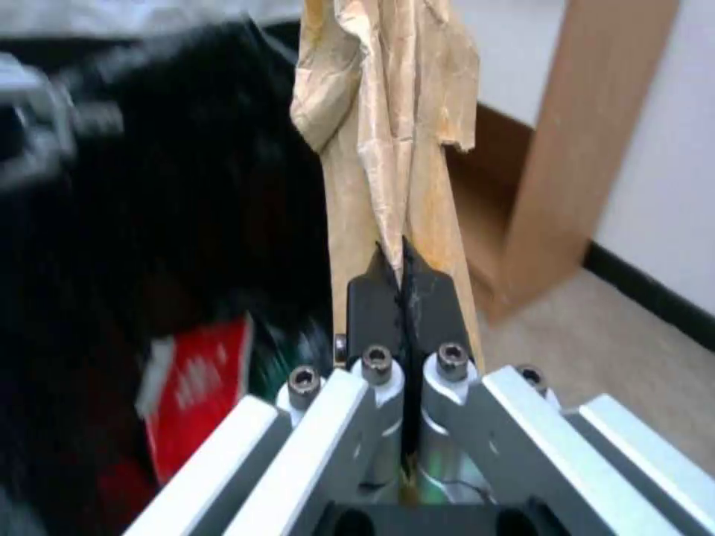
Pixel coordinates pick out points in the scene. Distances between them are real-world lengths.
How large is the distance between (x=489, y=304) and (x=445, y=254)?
564 mm

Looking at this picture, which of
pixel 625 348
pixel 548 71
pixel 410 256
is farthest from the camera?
pixel 625 348

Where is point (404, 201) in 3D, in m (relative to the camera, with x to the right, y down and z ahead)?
(0.017, -0.019, 0.137)

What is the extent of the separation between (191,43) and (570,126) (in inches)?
21.39

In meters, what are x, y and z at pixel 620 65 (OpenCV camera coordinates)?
(0.414, -0.242, 0.571)

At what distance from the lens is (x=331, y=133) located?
5.86 inches

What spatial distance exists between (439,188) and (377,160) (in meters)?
0.030

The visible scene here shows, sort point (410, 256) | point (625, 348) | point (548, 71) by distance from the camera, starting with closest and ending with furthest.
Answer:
point (410, 256) → point (548, 71) → point (625, 348)

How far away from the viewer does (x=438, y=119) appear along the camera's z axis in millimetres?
144

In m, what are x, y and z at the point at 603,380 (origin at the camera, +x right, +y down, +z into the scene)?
(0.394, 0.136, 0.579)

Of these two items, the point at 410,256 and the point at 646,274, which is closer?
the point at 410,256

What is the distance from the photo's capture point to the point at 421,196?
143mm

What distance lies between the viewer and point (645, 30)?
0.572 m

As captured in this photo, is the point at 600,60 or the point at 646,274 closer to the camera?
the point at 600,60

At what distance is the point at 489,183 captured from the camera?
0.871 meters

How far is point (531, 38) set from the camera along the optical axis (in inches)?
19.34

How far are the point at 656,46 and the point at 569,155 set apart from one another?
0.210 m

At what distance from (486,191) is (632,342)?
0.361 metres

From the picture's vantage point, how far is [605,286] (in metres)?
0.750

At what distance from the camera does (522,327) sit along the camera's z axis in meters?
0.652

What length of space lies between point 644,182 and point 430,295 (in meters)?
0.785

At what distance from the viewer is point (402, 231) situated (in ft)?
0.448

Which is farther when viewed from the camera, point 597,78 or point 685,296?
point 685,296
